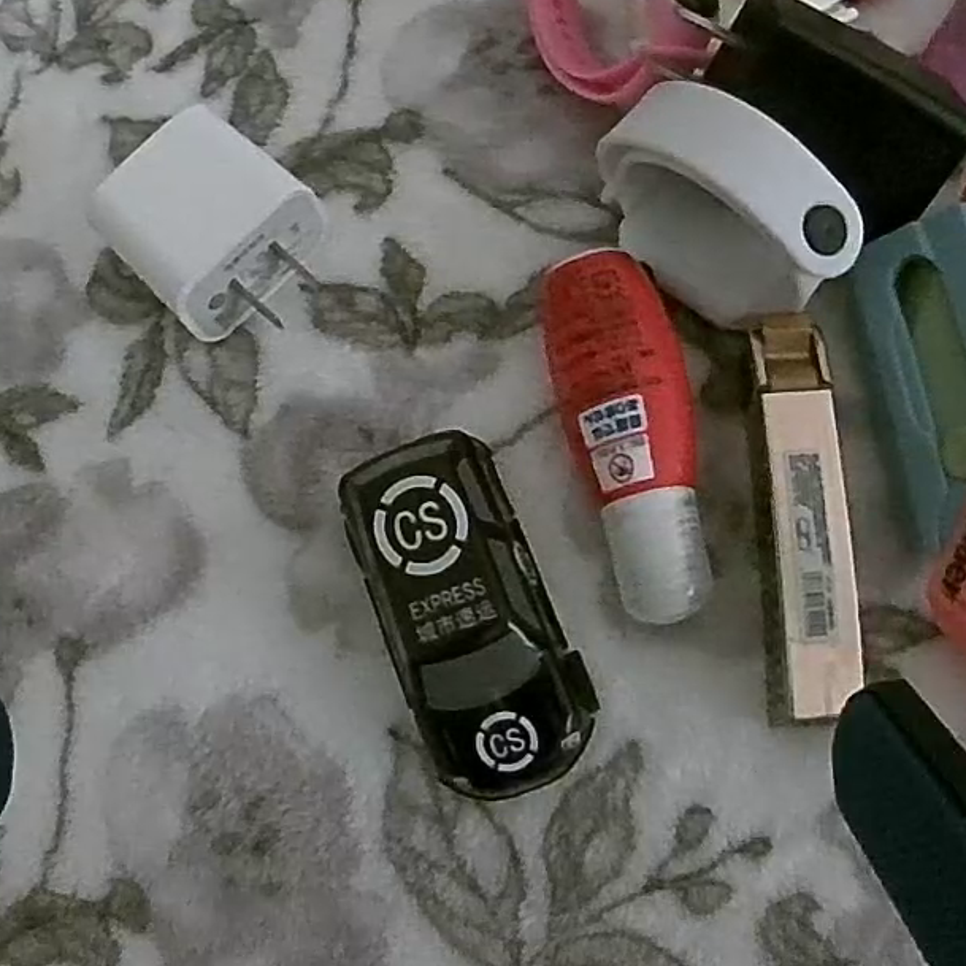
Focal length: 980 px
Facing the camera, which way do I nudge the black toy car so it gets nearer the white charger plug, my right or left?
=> right
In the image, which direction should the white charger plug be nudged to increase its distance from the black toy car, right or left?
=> left
